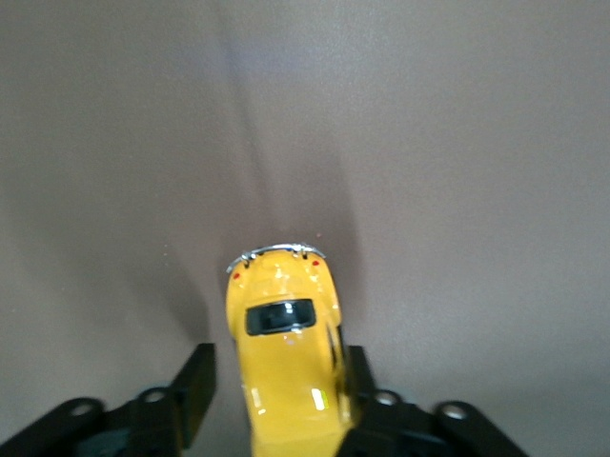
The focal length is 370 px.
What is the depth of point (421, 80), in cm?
15.4
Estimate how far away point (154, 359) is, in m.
0.17
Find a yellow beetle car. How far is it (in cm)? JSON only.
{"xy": [282, 304], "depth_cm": 13.6}
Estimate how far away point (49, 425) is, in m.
0.10
